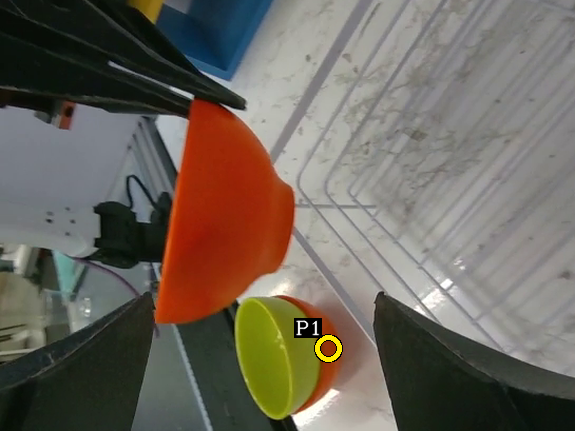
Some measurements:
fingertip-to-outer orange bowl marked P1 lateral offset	56mm to the right
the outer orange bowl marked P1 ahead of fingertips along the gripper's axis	89mm
